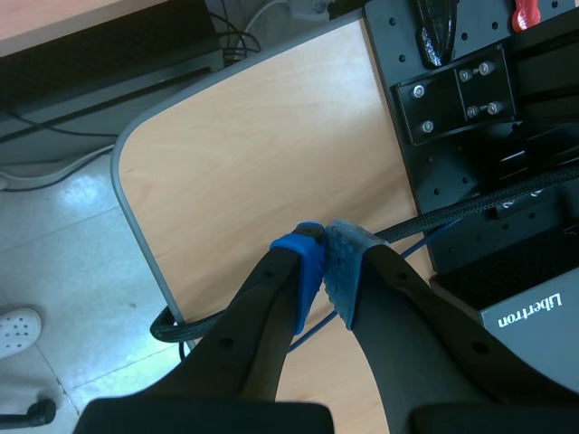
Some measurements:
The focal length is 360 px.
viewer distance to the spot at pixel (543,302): 28.2cm
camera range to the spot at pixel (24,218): 90.2cm
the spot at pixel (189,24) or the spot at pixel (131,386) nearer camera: the spot at pixel (189,24)
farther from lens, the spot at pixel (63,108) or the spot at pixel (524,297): the spot at pixel (63,108)
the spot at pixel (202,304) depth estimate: 31.2cm
